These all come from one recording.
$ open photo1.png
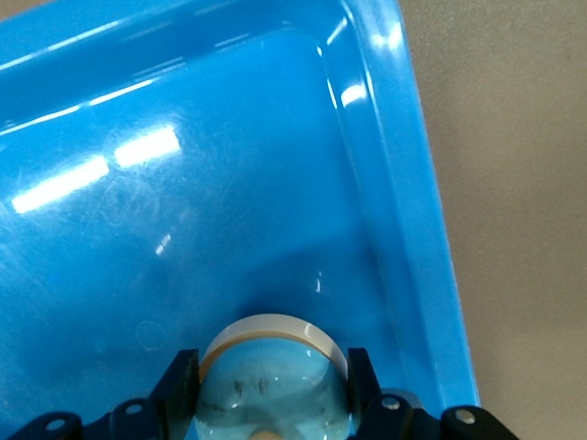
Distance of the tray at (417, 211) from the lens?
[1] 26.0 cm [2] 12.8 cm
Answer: [2] 12.8 cm
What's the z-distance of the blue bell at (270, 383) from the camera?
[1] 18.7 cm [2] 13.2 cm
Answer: [2] 13.2 cm
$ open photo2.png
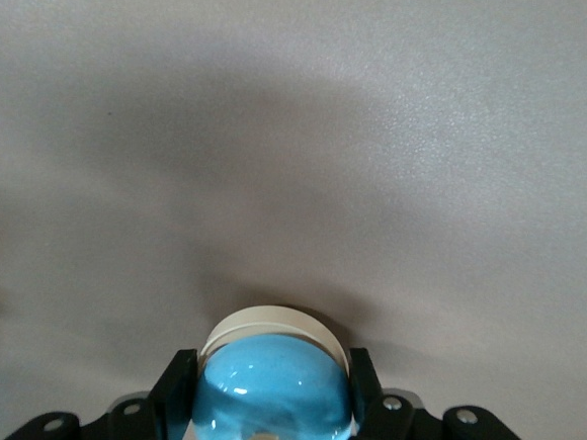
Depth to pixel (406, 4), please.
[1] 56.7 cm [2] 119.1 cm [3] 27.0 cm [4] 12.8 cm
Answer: [4] 12.8 cm
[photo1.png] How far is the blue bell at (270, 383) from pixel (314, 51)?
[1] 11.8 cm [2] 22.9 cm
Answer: [1] 11.8 cm
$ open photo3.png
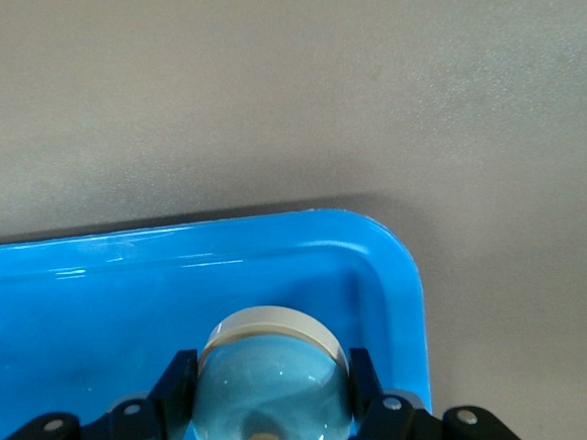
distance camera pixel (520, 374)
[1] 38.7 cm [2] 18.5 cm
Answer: [2] 18.5 cm
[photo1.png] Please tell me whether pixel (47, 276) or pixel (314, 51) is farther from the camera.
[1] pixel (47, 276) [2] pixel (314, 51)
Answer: [1] pixel (47, 276)
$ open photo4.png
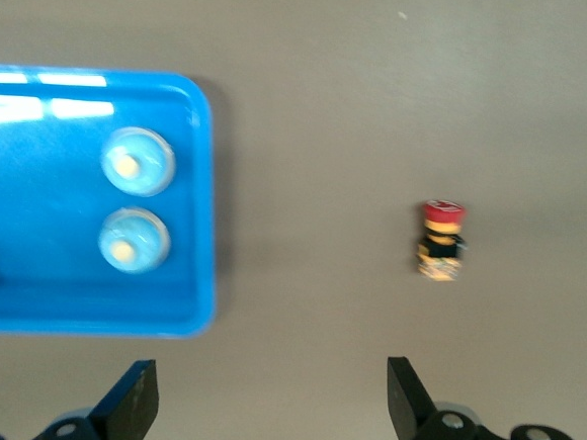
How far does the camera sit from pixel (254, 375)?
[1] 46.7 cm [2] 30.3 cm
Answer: [1] 46.7 cm
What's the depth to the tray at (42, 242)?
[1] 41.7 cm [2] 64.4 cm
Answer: [1] 41.7 cm
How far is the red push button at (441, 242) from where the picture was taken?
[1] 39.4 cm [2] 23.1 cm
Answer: [1] 39.4 cm
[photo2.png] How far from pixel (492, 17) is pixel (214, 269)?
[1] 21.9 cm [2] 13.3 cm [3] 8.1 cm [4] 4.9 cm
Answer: [2] 13.3 cm
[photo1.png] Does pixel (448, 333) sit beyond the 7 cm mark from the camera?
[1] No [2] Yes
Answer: [2] Yes
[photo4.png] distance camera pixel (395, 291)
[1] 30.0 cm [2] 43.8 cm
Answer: [2] 43.8 cm
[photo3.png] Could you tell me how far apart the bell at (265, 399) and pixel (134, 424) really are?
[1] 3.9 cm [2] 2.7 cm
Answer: [1] 3.9 cm
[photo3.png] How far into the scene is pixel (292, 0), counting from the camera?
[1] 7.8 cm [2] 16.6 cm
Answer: [2] 16.6 cm
